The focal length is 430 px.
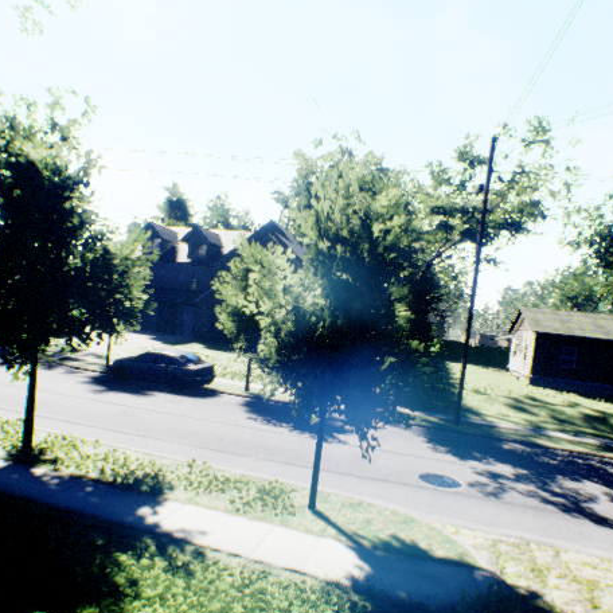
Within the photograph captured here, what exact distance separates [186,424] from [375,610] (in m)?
9.92

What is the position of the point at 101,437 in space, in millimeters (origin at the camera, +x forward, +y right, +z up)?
(11608, -5496, -3568)

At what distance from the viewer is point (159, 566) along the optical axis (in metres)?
5.71

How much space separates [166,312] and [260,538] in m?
37.9

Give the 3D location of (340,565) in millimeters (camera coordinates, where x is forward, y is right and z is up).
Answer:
(6224, 524, -3952)

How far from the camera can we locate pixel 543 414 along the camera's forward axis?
21769 mm

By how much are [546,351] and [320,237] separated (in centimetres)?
3090

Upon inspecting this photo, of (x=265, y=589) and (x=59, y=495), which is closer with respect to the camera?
(x=265, y=589)

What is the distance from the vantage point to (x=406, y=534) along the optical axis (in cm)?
740

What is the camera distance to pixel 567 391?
106ft

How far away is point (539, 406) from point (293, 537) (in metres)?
20.8

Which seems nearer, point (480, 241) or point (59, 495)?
point (59, 495)

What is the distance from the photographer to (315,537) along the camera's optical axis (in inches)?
277

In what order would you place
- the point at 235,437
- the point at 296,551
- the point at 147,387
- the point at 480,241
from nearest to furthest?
the point at 296,551, the point at 235,437, the point at 480,241, the point at 147,387

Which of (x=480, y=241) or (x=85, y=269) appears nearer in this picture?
(x=85, y=269)

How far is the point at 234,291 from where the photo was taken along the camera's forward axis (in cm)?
2085

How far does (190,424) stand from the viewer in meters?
13.8

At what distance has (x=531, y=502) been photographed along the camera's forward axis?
9.79m

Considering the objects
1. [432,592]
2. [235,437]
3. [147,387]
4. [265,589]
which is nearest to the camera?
[265,589]

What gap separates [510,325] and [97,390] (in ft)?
123

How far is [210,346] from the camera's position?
114 ft

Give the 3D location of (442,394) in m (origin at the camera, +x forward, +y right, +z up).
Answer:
(24.20, 7.92, -5.16)

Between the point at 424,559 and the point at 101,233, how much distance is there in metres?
10.5
